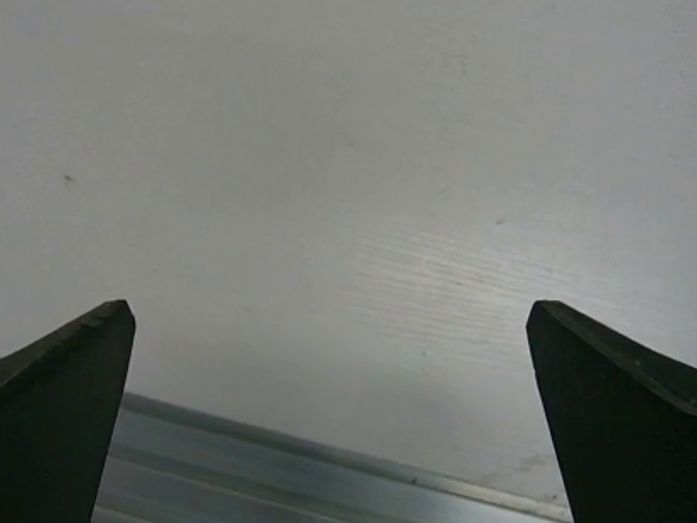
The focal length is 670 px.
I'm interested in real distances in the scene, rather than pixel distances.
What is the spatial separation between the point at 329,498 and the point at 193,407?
3.69 inches

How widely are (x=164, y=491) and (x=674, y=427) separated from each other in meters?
0.353

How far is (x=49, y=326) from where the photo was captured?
40.3 cm

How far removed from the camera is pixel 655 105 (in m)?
0.388

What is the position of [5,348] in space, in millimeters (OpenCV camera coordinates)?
(-209, 53, 404)

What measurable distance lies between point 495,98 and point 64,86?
10.79 inches

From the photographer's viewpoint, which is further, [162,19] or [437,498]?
[162,19]

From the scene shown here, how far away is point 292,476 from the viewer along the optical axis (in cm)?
38.4

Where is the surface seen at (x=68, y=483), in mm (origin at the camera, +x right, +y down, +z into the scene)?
(-49, 38, 116)

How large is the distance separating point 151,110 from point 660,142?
0.310 meters

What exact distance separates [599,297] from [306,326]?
0.552 feet

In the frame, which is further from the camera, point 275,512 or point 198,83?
point 198,83

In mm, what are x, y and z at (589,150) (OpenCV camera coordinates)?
(142, -65, 389)

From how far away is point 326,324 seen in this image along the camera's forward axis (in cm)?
39.1

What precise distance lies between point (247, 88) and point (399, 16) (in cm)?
10.6

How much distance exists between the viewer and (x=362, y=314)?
39.0 centimetres

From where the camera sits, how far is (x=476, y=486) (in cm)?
37.6

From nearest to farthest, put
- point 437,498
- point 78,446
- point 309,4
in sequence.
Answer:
point 78,446, point 437,498, point 309,4

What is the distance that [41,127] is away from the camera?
1.368 feet

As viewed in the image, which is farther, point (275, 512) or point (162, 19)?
point (162, 19)

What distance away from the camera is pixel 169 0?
0.419 metres

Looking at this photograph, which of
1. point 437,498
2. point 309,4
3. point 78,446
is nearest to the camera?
point 78,446

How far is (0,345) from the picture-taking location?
1.327 ft
